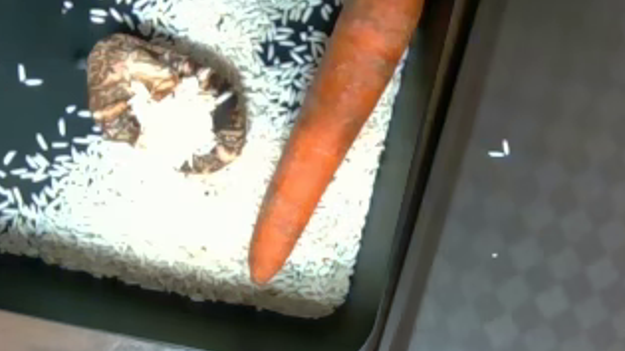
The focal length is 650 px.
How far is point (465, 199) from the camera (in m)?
0.270
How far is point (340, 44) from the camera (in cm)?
23.7
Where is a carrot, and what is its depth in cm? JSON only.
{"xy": [381, 10], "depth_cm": 23.1}
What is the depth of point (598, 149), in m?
0.272
